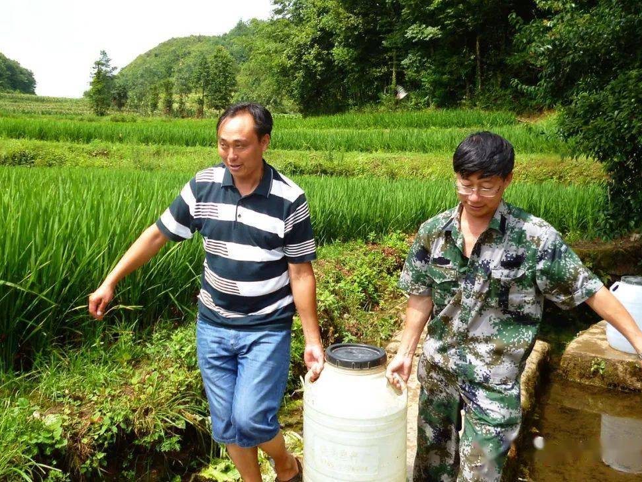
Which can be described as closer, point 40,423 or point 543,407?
point 40,423

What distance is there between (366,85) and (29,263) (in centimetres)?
2667

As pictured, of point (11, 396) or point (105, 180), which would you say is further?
point (105, 180)

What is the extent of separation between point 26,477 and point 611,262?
18.6 ft

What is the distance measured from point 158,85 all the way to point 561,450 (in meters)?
58.9

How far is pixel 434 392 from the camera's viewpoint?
6.54ft

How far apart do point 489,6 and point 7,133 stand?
51.6 ft

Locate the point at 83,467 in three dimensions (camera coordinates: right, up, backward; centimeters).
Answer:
(-86, -82, -222)

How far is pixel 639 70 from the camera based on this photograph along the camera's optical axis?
5.26 m

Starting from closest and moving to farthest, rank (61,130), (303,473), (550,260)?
(550,260), (303,473), (61,130)

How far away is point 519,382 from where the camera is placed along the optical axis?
190cm

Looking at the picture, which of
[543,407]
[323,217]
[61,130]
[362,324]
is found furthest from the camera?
[61,130]

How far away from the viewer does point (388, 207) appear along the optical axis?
6.48 m

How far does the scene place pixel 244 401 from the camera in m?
1.96

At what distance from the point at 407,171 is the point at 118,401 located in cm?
972

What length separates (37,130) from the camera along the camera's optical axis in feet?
50.9

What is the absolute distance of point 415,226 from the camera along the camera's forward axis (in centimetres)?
655

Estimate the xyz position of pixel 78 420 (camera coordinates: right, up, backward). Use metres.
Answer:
(-0.92, -0.68, -2.31)

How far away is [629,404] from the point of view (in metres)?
3.71

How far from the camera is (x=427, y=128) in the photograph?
55.2 ft

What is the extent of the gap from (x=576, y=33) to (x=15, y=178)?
17.9ft

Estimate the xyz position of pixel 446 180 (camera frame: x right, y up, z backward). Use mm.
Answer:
(1881, 906, -9239)

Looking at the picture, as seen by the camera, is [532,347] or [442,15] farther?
[442,15]
